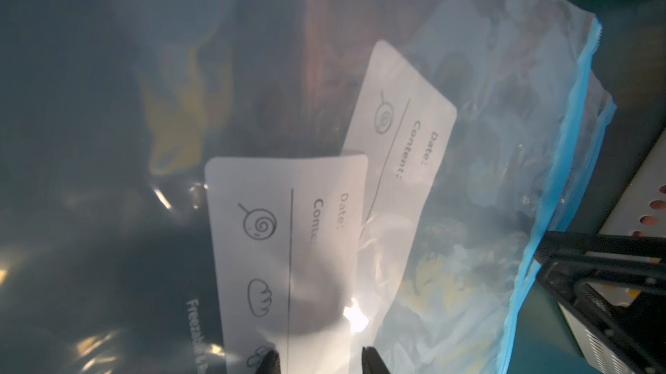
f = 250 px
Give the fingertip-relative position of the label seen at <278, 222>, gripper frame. Left: 0.013 m, then up: 0.051 m, then forward: 0.004 m.
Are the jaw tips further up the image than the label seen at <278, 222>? No.
